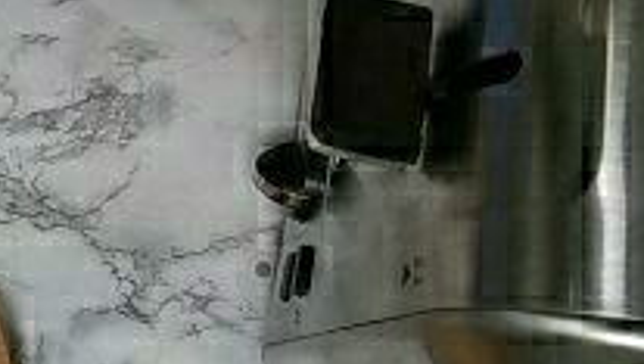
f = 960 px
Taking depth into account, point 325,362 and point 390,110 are 8.7 cm apart.
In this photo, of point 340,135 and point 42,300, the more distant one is point 42,300.
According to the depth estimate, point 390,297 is 22.9 cm from the camera.
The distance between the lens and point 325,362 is 26.9 cm.
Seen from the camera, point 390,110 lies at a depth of 21.5 cm.
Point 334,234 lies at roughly 27.9 cm from the camera.
